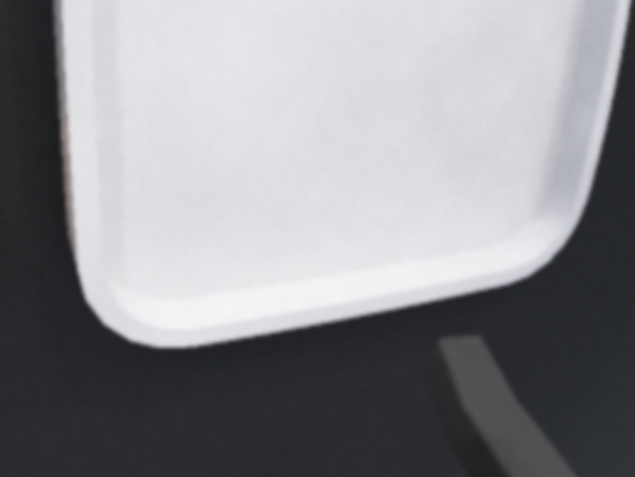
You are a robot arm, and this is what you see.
Q1. From where the camera is, is pixel (557, 233) the more distant one compared to pixel (132, 240)?
A1. Yep.

Q2. From where the camera is, is pixel (515, 263) the more distant one compared to pixel (544, 290)?
A2. Nope.

Q3. From where the camera is, is pixel (312, 446) the more distant one compared to pixel (105, 327)?
A3. Yep.

Q4. Can you tell how far pixel (77, 134) is from the camera?
A4. 0.105 m.

Q5. How much is the distance from pixel (77, 134) to pixel (515, 263)?
A5. 0.116 m.

